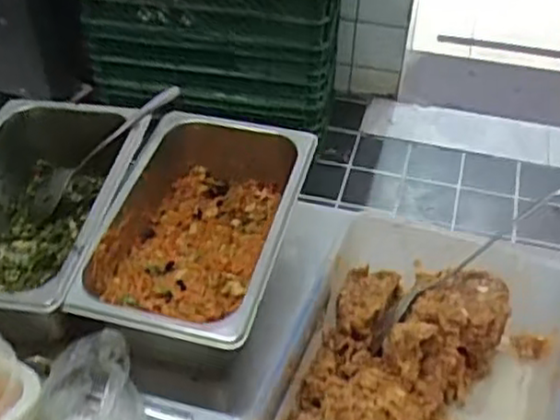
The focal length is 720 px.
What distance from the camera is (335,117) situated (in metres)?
1.88

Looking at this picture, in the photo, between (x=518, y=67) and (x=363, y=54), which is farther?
(x=518, y=67)

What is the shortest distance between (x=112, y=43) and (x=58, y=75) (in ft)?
0.59

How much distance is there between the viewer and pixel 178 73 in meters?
1.77

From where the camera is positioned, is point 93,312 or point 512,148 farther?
point 512,148

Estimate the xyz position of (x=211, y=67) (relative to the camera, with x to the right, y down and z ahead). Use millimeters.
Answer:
(-166, -343, 1729)

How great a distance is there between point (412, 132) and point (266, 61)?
0.50 meters

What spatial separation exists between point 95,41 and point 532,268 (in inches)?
55.41

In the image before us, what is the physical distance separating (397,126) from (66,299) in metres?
1.54

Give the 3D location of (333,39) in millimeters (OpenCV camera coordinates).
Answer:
(131, -417, 1762)

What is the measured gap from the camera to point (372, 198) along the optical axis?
1.77m

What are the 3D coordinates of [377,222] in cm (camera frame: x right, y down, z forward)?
(8.2, 1.1, 61.2)

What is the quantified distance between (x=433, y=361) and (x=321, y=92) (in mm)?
1217

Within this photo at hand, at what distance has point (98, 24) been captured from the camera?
1705mm

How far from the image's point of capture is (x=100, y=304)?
21.67 inches

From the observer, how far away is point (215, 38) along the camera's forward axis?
1671 mm

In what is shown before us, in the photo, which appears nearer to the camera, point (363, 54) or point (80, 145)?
point (80, 145)

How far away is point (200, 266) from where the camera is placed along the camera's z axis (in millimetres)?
645

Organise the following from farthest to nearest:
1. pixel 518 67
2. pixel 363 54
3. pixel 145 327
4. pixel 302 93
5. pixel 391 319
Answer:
pixel 518 67
pixel 363 54
pixel 302 93
pixel 391 319
pixel 145 327

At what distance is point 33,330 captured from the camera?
613 millimetres

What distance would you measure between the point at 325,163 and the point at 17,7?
81.8 cm

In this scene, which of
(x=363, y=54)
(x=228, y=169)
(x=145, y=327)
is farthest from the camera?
(x=363, y=54)

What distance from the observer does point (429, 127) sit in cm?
197.0
